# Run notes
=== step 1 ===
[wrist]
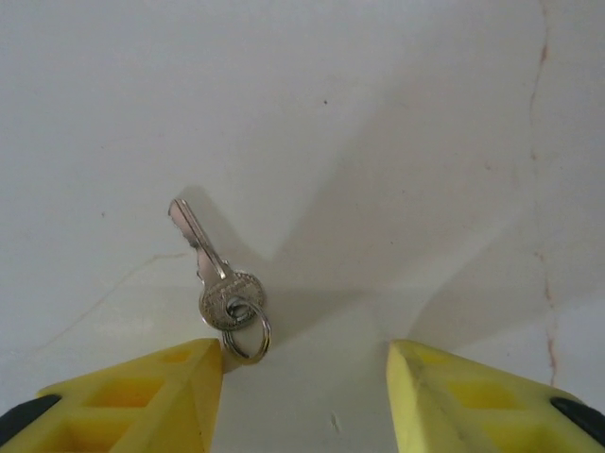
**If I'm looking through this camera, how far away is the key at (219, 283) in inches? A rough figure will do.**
4 inches

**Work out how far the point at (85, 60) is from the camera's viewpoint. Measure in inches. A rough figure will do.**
3 inches

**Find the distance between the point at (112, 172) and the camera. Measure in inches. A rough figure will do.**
3 inches

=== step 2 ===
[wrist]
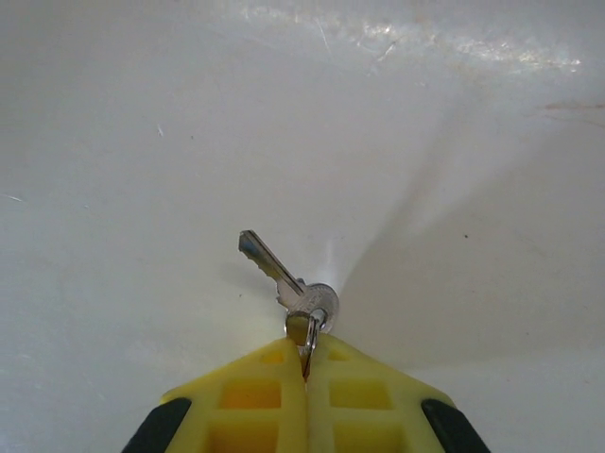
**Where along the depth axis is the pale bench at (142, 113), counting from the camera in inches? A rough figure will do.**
4 inches

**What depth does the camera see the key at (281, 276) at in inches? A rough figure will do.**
4 inches

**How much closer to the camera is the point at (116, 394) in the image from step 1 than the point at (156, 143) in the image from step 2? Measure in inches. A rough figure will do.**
1 inch

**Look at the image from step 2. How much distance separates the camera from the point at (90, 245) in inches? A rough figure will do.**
4 inches

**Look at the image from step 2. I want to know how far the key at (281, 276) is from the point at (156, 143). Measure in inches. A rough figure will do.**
2 inches

